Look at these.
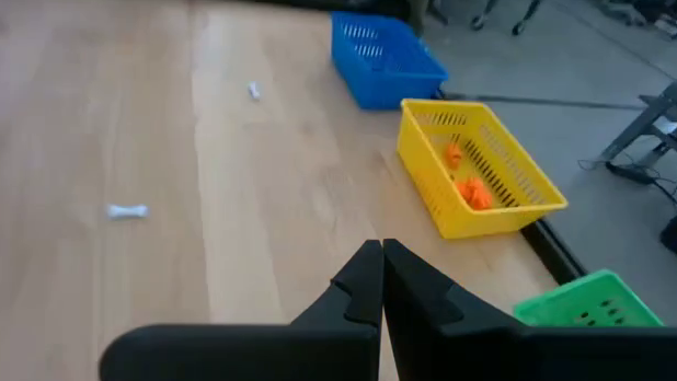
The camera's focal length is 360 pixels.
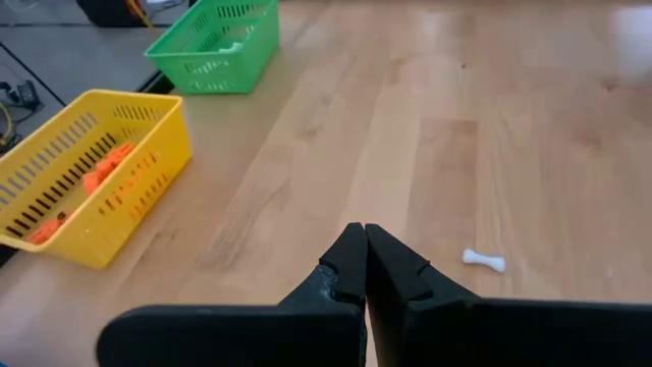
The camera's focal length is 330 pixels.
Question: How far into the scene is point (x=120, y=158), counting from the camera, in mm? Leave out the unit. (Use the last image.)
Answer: 292

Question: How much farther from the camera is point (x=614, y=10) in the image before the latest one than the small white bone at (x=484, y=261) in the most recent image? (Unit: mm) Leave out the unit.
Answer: 4652

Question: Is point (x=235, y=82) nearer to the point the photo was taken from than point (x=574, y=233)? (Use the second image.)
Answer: No

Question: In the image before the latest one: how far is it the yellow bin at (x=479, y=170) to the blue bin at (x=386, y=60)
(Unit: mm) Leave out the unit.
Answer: 242

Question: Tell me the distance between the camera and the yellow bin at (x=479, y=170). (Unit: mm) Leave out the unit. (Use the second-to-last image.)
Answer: 403

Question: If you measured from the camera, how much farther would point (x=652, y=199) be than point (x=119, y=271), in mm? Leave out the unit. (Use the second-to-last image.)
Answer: 1858

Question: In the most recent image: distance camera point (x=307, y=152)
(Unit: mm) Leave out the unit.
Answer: 295

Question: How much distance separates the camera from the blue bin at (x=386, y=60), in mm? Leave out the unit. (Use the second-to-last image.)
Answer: 542

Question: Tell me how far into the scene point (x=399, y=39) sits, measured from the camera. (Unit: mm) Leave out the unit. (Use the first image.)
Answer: 516

